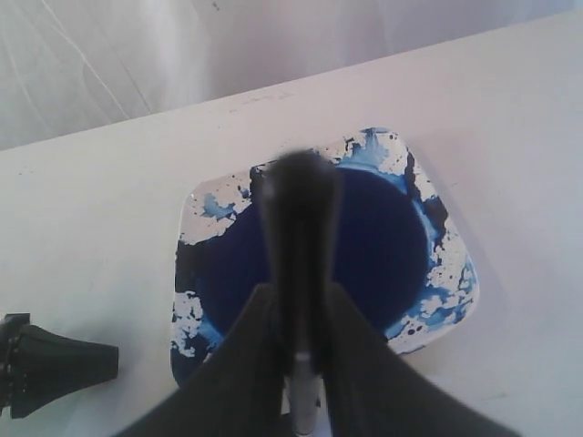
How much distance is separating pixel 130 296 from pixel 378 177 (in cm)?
26.4

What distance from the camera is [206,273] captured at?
1.367 feet

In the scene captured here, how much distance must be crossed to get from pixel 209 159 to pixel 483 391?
0.39m

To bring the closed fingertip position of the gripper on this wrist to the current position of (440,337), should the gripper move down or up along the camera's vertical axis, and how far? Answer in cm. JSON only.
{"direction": "down", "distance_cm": 6.3}

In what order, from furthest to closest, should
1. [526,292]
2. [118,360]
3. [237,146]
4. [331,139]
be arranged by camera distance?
1. [237,146]
2. [331,139]
3. [118,360]
4. [526,292]

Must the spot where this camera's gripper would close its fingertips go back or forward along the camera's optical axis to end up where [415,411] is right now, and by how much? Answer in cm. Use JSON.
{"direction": "back", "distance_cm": 5.7}

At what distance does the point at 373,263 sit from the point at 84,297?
0.950 ft

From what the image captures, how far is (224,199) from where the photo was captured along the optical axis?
47.3 centimetres

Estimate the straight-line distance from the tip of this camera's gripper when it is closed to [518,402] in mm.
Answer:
225

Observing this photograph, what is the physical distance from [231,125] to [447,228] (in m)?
0.33

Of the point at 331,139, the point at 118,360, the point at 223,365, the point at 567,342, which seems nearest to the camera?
the point at 223,365

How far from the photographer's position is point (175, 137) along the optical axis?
614mm

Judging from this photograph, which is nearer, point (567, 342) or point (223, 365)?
point (223, 365)

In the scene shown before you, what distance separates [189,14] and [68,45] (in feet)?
0.68

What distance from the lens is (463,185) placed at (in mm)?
405

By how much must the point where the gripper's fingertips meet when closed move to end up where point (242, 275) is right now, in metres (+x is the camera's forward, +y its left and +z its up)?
(0.283, 0.045, -0.035)

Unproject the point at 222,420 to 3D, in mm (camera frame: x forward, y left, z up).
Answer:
(63, 10, -31)

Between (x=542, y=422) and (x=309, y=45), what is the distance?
0.55 metres

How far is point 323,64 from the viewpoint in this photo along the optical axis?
688 millimetres

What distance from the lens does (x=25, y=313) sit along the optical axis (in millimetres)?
430

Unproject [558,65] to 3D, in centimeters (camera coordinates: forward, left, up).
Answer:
(48.1, -28.5, 14.2)

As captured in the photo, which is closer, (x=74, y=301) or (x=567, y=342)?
(x=567, y=342)

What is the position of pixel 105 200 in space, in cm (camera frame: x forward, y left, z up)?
(56.0, 23.0, -0.2)

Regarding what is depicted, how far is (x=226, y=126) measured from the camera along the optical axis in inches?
23.52

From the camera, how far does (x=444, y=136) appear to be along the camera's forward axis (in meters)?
0.46

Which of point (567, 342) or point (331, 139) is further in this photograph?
point (331, 139)

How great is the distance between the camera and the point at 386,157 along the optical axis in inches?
17.48
